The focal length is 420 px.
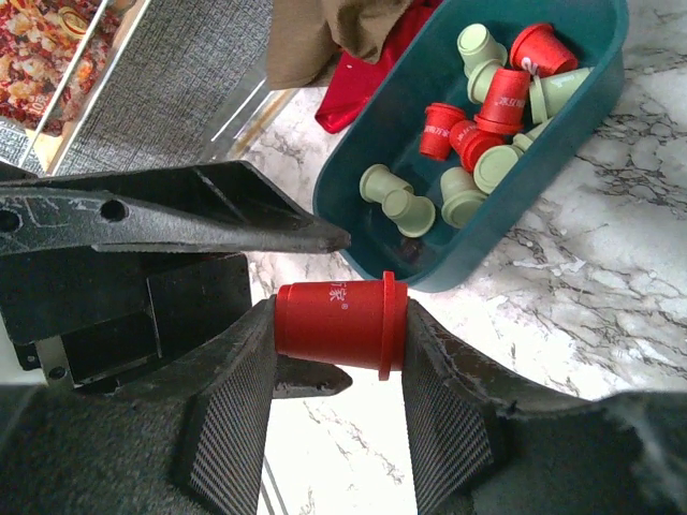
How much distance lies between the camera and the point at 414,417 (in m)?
0.112

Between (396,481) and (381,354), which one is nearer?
(381,354)

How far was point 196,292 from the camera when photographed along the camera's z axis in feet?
0.649

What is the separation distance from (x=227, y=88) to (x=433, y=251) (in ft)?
1.603

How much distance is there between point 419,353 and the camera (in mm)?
105

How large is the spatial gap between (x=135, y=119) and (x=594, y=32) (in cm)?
59.9

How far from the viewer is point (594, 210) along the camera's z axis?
0.281 meters

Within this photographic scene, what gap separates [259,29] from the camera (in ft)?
2.105

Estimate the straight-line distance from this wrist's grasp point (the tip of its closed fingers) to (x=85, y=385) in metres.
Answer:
0.102

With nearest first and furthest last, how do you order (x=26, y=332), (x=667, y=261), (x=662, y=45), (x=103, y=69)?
1. (x=26, y=332)
2. (x=667, y=261)
3. (x=662, y=45)
4. (x=103, y=69)

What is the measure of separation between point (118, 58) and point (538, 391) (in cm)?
57.1

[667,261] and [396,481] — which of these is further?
[396,481]

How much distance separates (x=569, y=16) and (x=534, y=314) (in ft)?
0.702

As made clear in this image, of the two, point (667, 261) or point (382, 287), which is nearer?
point (382, 287)

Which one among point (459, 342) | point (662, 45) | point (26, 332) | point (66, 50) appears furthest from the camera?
point (66, 50)

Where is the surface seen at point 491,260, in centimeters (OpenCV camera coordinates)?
(11.0, 0.0, 32.0)

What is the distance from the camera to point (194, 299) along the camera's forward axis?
198 mm

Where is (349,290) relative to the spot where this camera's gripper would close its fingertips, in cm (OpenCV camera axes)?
(0.7, -0.8, -1.1)

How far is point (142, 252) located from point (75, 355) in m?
0.049

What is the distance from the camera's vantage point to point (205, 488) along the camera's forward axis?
0.071 m

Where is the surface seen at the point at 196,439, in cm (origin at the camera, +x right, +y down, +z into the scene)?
(-2.4, 2.9, 6.7)

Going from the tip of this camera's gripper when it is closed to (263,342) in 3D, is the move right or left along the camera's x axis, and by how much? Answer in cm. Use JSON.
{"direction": "left", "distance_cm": 1.7}

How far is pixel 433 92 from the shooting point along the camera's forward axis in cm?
38.3

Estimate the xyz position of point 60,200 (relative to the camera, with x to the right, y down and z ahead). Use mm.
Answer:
(-94, -20, 137)

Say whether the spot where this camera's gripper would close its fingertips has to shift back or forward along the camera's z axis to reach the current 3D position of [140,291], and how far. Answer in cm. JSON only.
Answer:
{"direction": "forward", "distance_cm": 3.2}

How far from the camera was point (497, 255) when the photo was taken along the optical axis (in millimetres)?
318

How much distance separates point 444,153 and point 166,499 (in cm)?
34.3
